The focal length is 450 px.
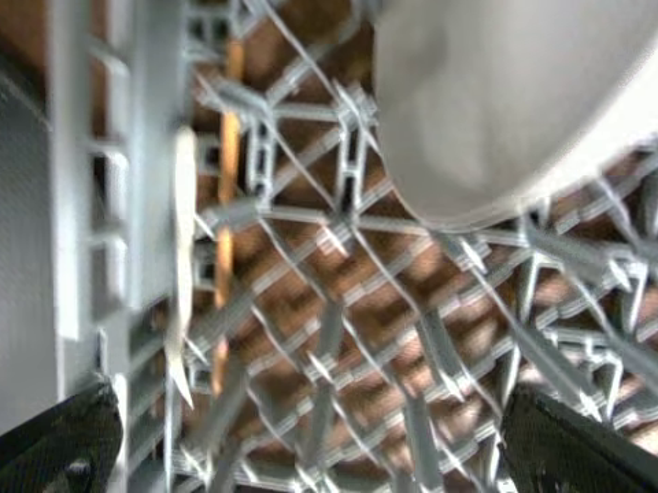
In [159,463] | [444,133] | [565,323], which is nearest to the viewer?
[444,133]

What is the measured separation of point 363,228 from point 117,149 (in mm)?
130

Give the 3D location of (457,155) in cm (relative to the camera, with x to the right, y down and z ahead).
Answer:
(4.1, -2.9, 14.4)

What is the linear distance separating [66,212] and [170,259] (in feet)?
0.289

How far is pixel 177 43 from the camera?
0.763 feet

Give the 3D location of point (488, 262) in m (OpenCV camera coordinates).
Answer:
(0.089, 0.009, 0.252)

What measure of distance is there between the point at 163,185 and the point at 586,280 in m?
0.233

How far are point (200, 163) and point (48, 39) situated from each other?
124 millimetres

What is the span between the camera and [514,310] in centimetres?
25.4

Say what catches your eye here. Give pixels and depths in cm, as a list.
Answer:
- white fork (181, 274): 26.0 cm
- pinkish-white bowl (509, 95): 12.4 cm
- thin wooden stick (229, 154): 24.2 cm

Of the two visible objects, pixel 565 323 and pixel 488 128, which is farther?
pixel 565 323

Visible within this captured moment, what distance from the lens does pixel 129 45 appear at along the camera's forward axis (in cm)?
19.4

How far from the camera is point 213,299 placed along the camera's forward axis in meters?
0.271

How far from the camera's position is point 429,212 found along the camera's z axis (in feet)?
0.479

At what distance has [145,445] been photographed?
0.258 meters

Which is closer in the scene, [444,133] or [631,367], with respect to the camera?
[444,133]

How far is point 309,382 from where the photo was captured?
0.917 feet

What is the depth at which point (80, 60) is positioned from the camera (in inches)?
6.47
